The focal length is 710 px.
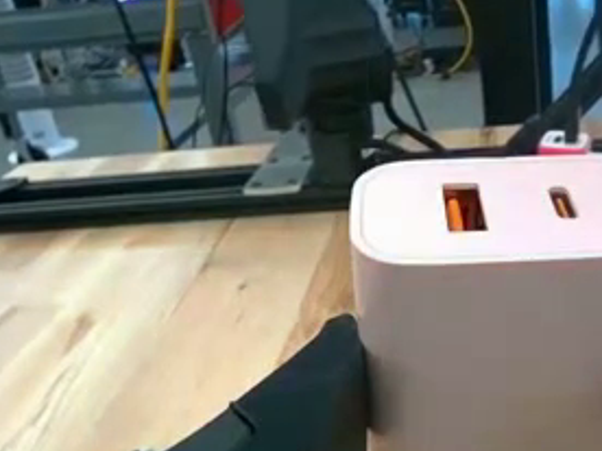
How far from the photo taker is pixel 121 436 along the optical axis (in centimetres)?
38.8

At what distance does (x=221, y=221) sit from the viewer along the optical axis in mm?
608

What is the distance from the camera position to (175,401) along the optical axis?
40.4 centimetres

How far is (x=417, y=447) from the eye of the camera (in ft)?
0.329

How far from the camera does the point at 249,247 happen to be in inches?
21.95

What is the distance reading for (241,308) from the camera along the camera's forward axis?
0.481 meters

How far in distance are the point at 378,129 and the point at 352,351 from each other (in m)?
0.555

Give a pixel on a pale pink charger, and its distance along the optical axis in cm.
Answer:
(513, 325), 8.8 cm

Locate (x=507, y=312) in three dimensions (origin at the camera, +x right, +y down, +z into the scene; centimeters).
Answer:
(2.6, 1.1, 8.7)

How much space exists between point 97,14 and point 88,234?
1.663 meters

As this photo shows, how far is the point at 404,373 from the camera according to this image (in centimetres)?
9.4

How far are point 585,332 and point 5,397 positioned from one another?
41.9cm

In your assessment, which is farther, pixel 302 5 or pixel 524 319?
pixel 302 5

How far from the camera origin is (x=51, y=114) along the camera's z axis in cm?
314.6

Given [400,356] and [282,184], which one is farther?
[282,184]

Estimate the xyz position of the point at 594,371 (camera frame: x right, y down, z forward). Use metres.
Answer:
(0.039, 0.020, 0.089)

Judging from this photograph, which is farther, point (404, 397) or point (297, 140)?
point (297, 140)

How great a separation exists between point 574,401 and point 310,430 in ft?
0.138
